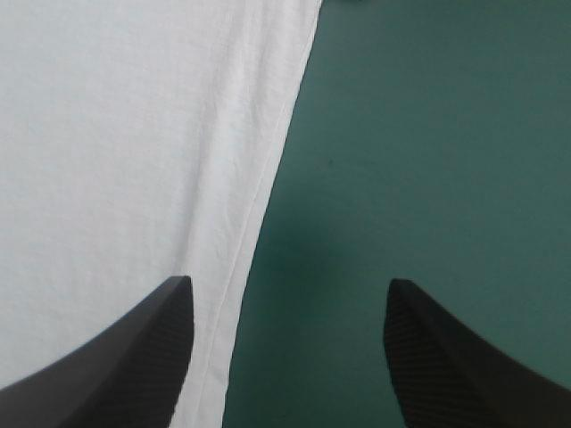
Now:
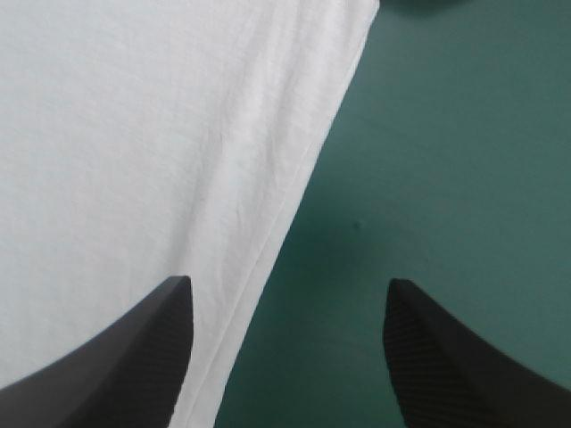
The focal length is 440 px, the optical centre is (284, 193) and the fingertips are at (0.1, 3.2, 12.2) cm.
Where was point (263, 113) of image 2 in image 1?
[246, 83]
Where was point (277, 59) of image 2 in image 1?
[251, 41]
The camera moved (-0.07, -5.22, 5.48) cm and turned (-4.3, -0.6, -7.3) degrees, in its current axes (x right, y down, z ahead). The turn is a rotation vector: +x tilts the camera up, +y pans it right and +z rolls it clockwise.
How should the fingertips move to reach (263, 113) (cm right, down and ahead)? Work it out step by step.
In image 1: (246, 83)
Lens distortion: small
Without the rotation = (246, 83) rotated by (4.3, 0.6, 7.3) degrees = (267, 44)
Disparity in y = 44 - 113 = -69 px
Pixels from centre = 44 - 193 = -149 px
Depth = (focal length * move down - pixels from centre * move ahead) / disparity = (440 * (-5.22) - (-149) * 5.48) / (-69) = (-2296.8 - (-816.52)) / (-69) = -1480.28 / (-69) = 21.5 cm
Right of the camera = (x - centre x) * depth / focal length = (263 - 284) * 21.5 / 440 = -1.0 cm
Down from the camera = (y - centre y) * depth / focal length = (113 - 193) * 21.5 / 440 = -3.9 cm
Offset = (right, down, depth) - fingertips = (-1.0, -3.9, 21.5) - (0.1, 3.2, 12.2) = (-1.1, -7.1, 9.3) cm
Between the fingers? no
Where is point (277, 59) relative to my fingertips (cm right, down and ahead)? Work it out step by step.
In image 1: (251, 41)
Lens distortion: small
Without the rotation = (251, 41) rotated by (4.3, 0.6, 7.3) degrees = (277, 0)
Disparity in y = 0 - 59 = -59 px
Pixels from centre = 0 - 193 = -193 px
Depth = (focal length * move down - pixels from centre * move ahead) / disparity = (440 * (-5.22) - (-193) * 5.48) / (-59) = (-2296.8 - (-1057.64)) / (-59) = -1239.16 / (-59) = 21.0 cm
Right of the camera = (x - centre x) * depth / focal length = (277 - 284) * 21.0 / 440 = -0.3 cm
Down from the camera = (y - centre y) * depth / focal length = (59 - 193) * 21.0 / 440 = -6.4 cm
Offset = (right, down, depth) - fingertips = (-0.3, -6.4, 21.0) - (0.1, 3.2, 12.2) = (-0.4, -9.6, 8.8) cm
Between the fingers? no
